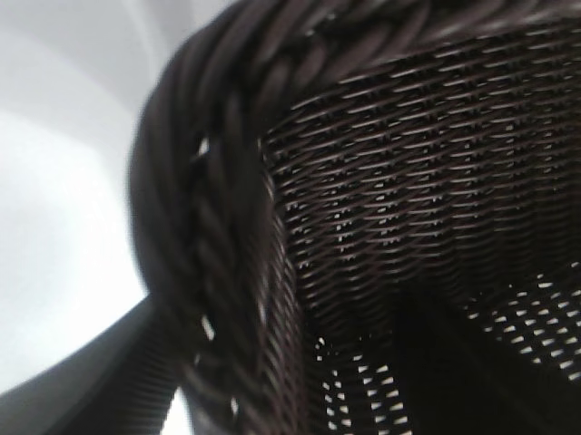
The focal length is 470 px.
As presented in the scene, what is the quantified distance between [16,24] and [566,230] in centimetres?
24.2

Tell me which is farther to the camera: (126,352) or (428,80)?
(428,80)

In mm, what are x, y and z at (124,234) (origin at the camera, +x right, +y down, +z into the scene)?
(-66, 12, 182)

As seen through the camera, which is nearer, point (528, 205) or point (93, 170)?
point (93, 170)

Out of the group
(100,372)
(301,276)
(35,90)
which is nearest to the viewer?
(100,372)

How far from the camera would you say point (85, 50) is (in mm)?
156

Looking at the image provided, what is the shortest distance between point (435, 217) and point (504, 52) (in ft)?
0.235

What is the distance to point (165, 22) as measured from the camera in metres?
0.157

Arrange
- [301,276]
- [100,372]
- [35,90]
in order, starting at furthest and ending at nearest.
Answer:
[301,276]
[35,90]
[100,372]

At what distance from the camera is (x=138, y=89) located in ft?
0.536

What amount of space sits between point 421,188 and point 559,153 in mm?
66

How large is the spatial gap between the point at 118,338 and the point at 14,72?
112 millimetres

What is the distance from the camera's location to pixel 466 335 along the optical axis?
8.8 centimetres

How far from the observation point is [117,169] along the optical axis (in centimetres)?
17.2

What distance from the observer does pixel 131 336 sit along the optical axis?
8.7cm

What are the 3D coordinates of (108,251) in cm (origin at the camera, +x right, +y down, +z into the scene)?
(-7.3, 1.8, 18.3)

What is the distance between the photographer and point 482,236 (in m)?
0.216

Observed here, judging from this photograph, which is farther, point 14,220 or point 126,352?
point 14,220

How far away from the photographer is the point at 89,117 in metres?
0.163

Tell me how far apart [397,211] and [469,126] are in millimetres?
46

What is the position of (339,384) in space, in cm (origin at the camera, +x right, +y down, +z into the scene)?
(1.9, 7.8, 20.3)

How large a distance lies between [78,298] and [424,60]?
164 millimetres

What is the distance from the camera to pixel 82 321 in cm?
19.1
